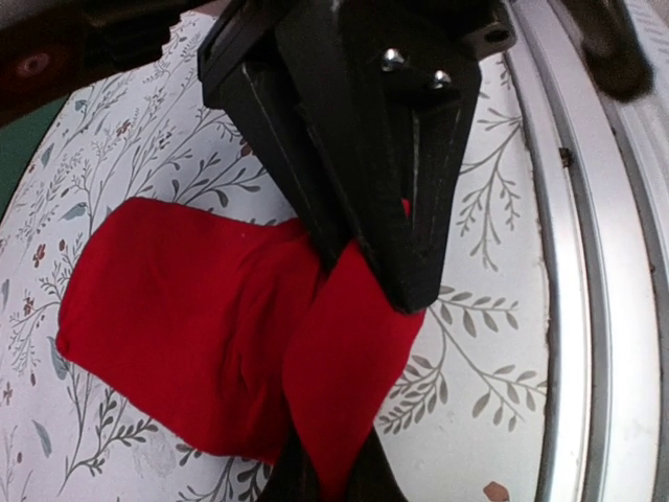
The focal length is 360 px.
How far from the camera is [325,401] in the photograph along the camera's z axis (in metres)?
0.078

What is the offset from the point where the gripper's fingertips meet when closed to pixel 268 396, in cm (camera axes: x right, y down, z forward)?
(-1.8, -0.9, 0.0)

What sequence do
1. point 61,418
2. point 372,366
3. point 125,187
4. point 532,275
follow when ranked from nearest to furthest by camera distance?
1. point 372,366
2. point 532,275
3. point 61,418
4. point 125,187

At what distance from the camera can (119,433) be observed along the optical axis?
11.6cm

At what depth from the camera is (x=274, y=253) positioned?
4.31 inches

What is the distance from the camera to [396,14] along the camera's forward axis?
7.3cm

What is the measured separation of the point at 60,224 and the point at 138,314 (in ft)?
0.402

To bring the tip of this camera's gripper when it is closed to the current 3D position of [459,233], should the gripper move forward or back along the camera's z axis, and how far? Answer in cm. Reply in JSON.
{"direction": "forward", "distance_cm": 2.2}

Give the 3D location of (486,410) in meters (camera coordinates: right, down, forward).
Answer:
(0.045, 0.048, 0.090)

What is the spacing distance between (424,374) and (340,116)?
76mm

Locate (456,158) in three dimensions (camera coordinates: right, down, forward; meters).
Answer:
(0.036, -0.025, 0.096)

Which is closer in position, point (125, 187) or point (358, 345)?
point (358, 345)

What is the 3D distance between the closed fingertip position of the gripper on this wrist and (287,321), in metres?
0.034

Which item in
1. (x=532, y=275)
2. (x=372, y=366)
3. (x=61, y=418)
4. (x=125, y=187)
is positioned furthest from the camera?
(x=125, y=187)

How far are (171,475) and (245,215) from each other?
0.352ft

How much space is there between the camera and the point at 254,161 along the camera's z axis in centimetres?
15.6

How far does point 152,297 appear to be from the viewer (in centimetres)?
12.9

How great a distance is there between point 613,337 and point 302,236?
107mm

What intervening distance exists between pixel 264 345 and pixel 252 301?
0.015 metres

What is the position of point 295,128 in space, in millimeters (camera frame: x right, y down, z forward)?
(-9, -30, 88)

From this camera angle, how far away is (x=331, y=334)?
0.272ft

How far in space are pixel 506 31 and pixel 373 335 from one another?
93 mm

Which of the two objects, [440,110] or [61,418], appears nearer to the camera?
[440,110]

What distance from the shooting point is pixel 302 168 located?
0.090 m

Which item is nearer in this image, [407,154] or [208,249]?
[407,154]

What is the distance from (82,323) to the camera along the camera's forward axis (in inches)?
5.13

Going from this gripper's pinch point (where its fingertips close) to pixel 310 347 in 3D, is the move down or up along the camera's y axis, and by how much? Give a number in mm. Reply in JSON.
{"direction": "up", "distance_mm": 27}
